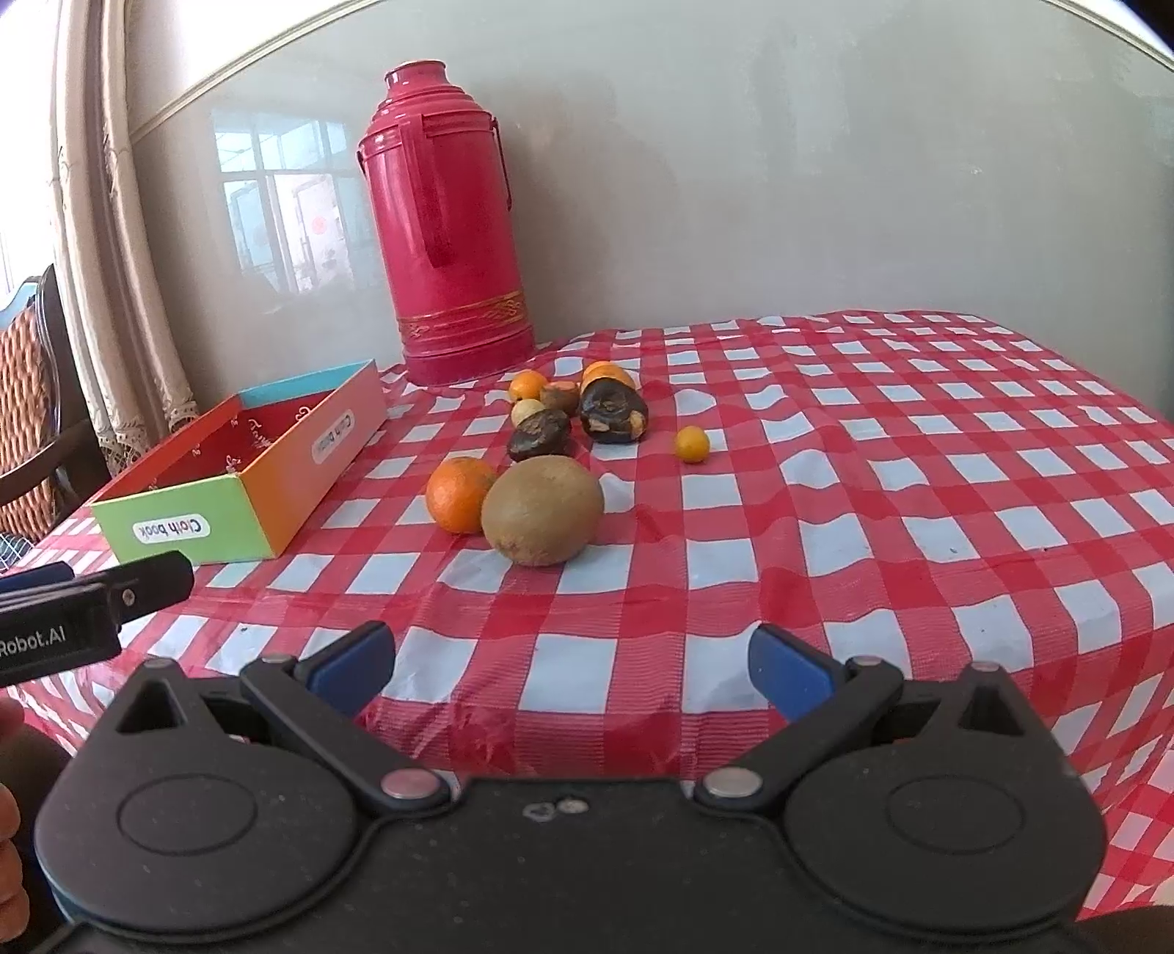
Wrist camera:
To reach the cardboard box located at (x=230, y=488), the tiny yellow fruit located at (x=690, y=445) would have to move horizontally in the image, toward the left.
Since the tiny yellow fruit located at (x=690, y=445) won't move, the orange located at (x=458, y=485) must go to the right in the image to meet it.
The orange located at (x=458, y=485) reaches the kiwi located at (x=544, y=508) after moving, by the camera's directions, 2 inches right, 0 inches down and 2 inches back.
